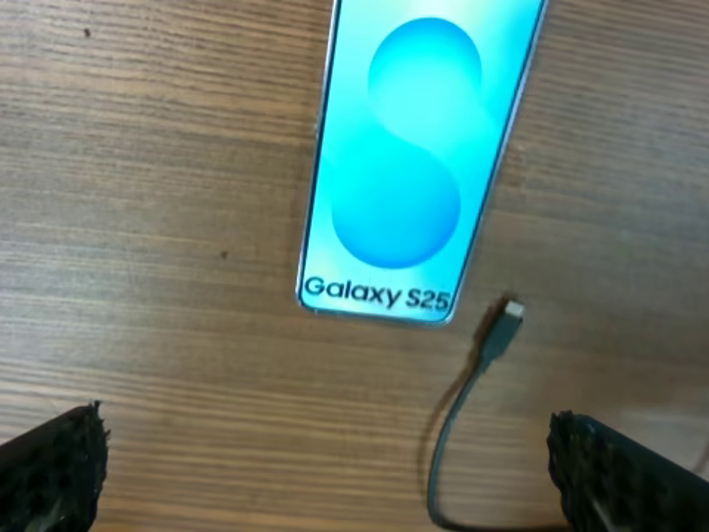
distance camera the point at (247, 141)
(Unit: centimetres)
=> 18.4 centimetres.
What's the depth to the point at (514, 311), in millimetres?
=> 224 millimetres.
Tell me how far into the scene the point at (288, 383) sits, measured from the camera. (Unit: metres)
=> 0.238 metres.
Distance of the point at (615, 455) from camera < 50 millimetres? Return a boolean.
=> False
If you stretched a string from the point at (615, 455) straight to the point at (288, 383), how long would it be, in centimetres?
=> 17.7 centimetres.
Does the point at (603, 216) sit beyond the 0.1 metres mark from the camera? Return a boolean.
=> True
